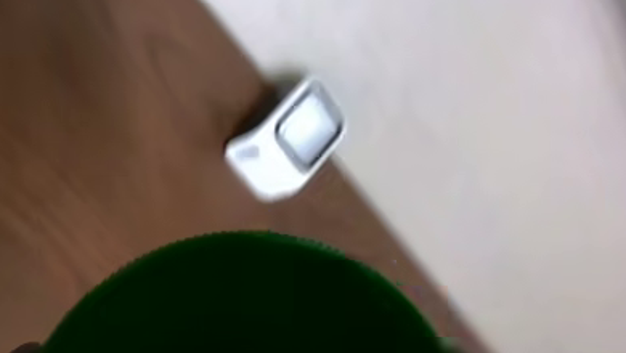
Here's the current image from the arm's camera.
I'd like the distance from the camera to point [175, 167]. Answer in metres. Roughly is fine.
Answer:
about 0.54 metres
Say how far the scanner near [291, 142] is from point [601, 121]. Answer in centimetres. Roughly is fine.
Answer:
about 33 centimetres
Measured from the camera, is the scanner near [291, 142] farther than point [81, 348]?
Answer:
yes
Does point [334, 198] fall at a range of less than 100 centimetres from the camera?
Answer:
yes
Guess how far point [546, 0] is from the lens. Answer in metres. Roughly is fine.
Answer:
about 0.50 metres
